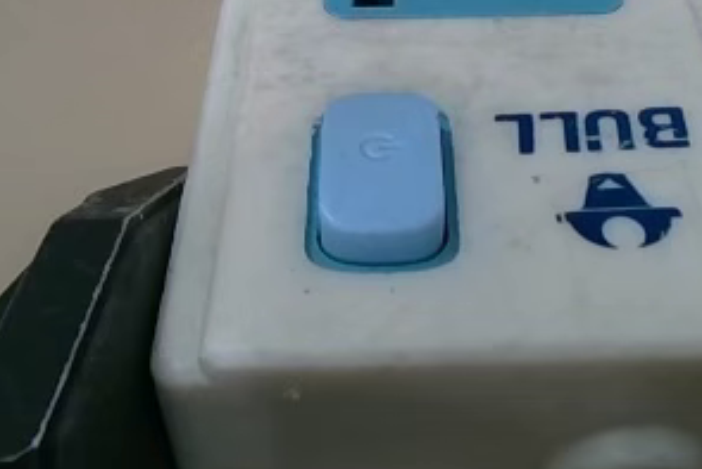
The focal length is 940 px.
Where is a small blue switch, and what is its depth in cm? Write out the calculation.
Position in the image: (381, 194)
Endpoints: (317, 179), (443, 179)
Size in pixels = 443 − 317 = 126 px
Real size ≈ 1.0 cm
Distance from the camera = focal length × real size / size in pixels = 940 × 1.0 / 126 = 7.5 cm
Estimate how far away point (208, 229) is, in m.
0.076
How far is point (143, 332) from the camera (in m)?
0.071
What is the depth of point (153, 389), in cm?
7.1
